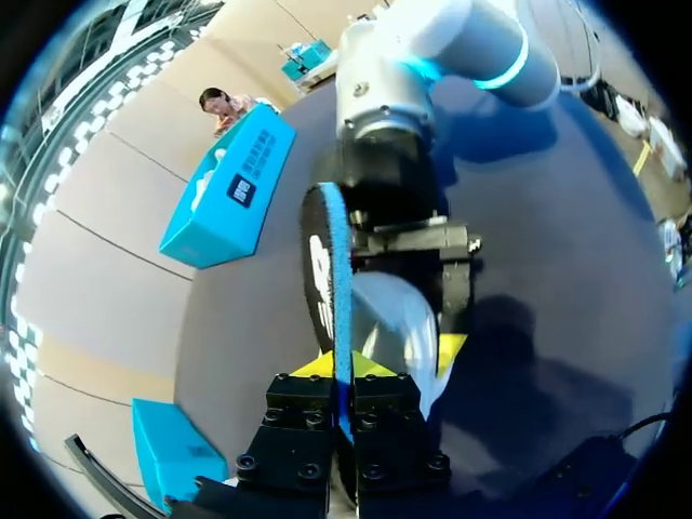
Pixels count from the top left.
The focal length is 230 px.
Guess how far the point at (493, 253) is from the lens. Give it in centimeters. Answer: I'd say 18.5 cm.
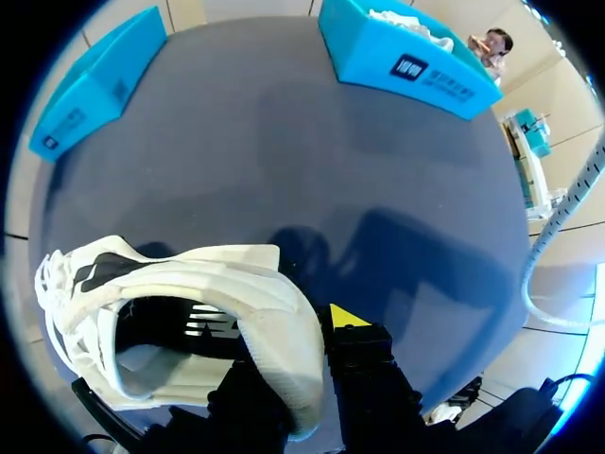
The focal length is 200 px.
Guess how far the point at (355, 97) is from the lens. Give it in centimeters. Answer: I'd say 26.5 cm.
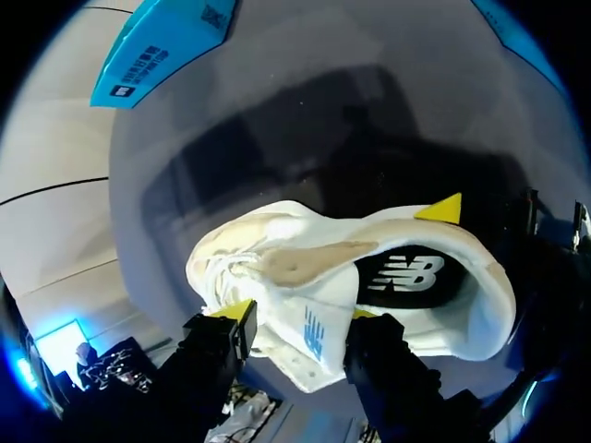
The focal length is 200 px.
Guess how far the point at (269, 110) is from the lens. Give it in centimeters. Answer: I'd say 18.0 cm.
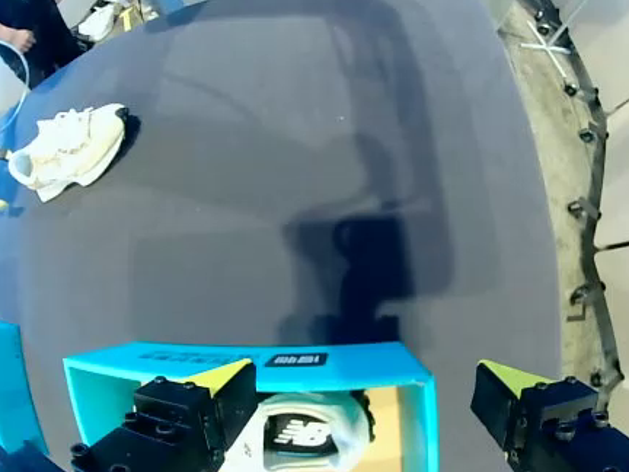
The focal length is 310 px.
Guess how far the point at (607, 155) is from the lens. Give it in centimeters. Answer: I'd say 94.5 cm.
